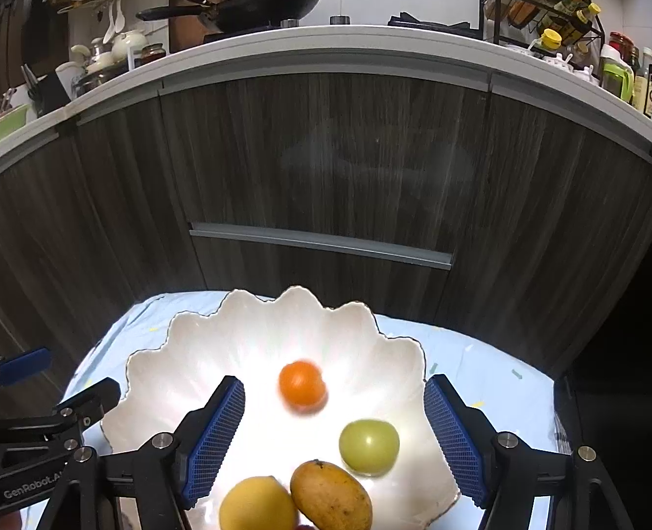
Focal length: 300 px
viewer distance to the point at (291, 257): 64.2 centimetres.
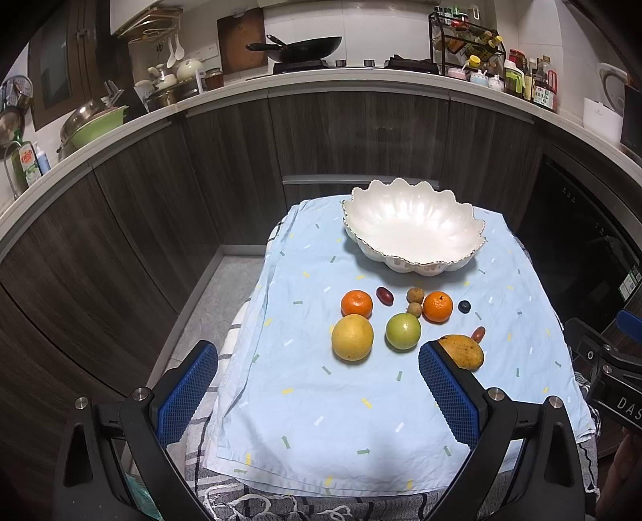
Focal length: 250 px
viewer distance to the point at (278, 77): 57.6 centimetres.
